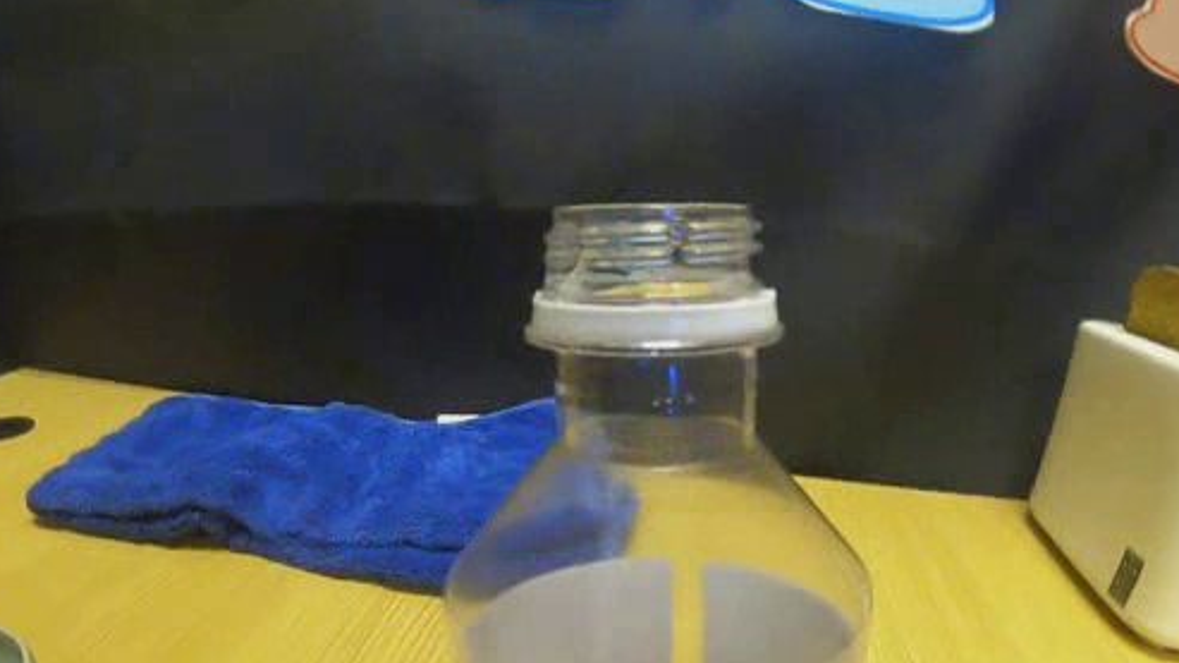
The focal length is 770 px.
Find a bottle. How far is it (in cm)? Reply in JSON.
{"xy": [656, 580], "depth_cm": 8.6}
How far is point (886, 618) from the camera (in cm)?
36.4
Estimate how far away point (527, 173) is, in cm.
51.3
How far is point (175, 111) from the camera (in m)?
0.509
